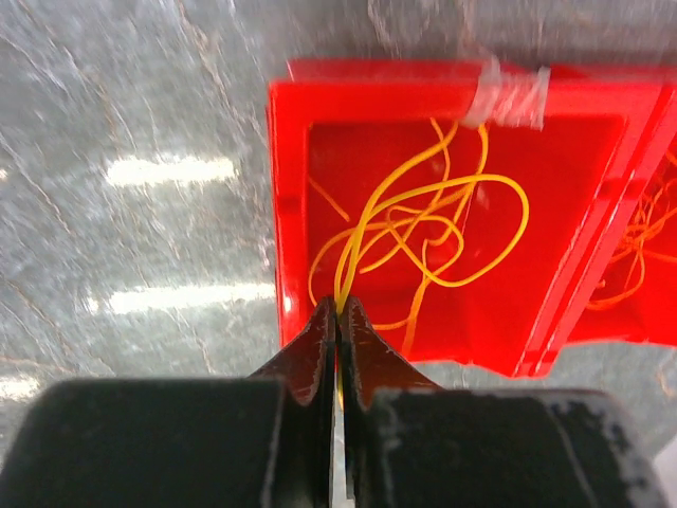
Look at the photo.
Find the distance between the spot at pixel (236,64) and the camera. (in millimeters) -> 170
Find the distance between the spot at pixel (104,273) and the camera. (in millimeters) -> 216
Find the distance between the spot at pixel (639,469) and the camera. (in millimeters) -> 31
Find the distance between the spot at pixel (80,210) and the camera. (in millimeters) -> 194
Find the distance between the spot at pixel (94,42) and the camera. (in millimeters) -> 156
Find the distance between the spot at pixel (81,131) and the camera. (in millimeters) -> 174
